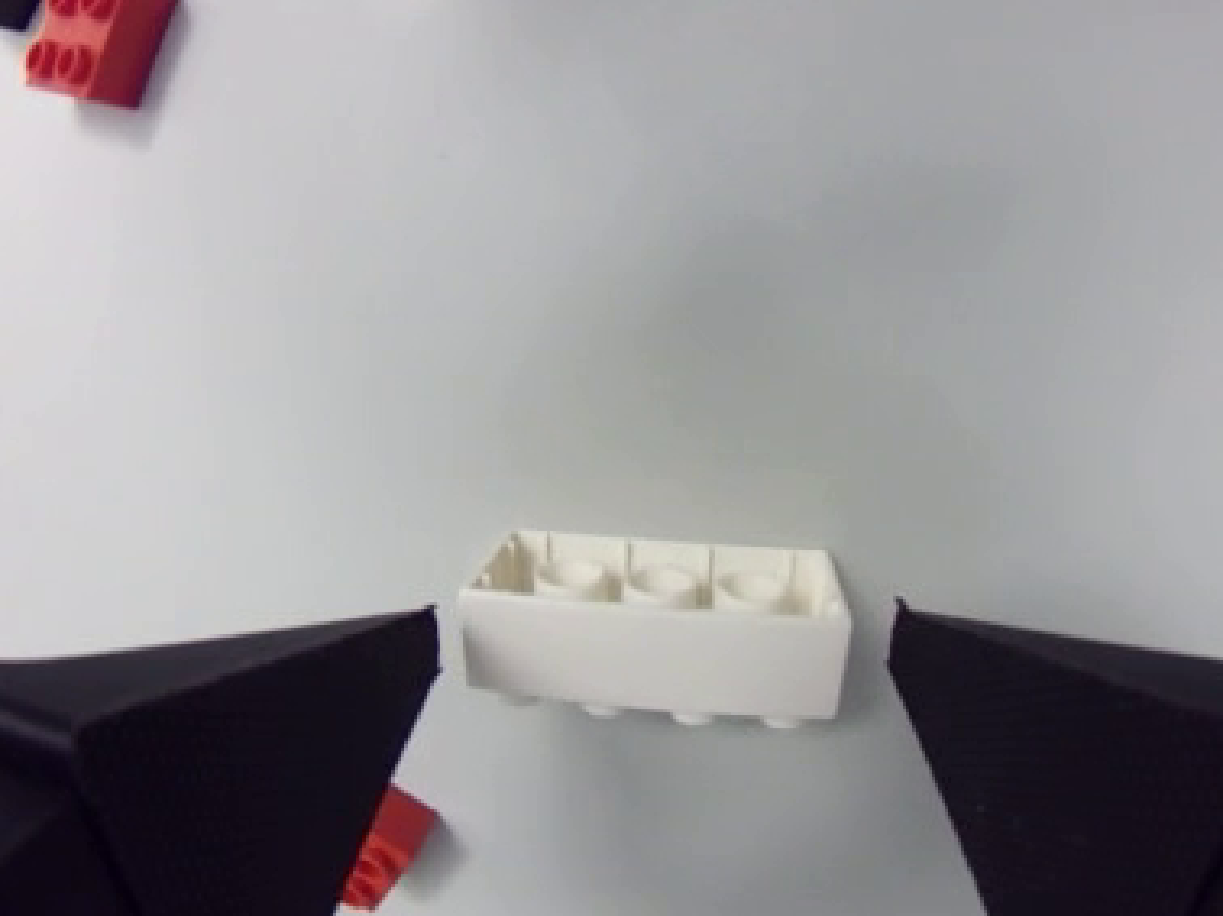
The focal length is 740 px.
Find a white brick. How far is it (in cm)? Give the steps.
Pixel: (651, 623)
Edge pixels: (456, 617), (850, 642)
Span in pixels = √((850 - 456)² + (642 - 617)²) = 395 px
Physical span ≈ 5.9 cm
Depth = focal length × physical span / span in pixels = 740 × 5.9 / 395 = 11.1 cm
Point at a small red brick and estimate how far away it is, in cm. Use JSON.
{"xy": [396, 843], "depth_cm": 14.7}
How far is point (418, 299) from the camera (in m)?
0.136
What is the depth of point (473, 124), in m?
0.128
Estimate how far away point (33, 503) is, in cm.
15.9
